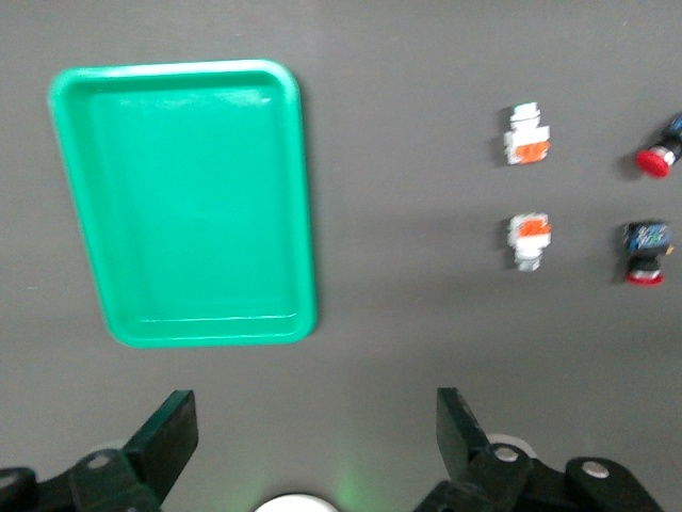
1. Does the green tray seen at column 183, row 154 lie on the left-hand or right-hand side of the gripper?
Left.
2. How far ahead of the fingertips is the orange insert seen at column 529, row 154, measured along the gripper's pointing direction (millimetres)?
Approximately 299 mm.
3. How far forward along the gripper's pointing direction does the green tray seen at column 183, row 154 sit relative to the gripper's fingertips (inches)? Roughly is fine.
Approximately 13 in.
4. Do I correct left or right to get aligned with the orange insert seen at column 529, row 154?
Right.
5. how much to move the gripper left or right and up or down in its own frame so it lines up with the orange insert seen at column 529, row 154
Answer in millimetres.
Right 211 mm / up 153 mm.
